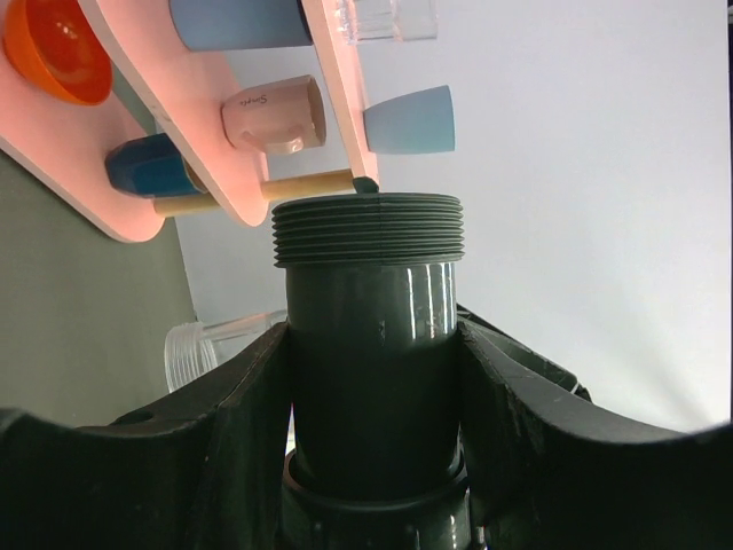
Looking at this photo, what's the depth of the orange bowl located at (52, 46) in inches?
I'd say 18.0 inches.
Looking at this photo, what's the depth of the pink mug located at (273, 115) in inches?
I'd say 20.2 inches.
Looking at this photo, what's the depth of the spot at pixel (611, 400) in inches?
I'd say 32.4 inches.
Looking at this photo, what's the depth of the spot at pixel (417, 48) in inches?
I'd say 28.0 inches.
Looking at this photo, what's the depth of the spot at pixel (330, 487) in inches?
I'd say 4.6 inches.
Looking at this photo, what's the depth of the spot at pixel (81, 284) in inches?
I'd say 21.3 inches.
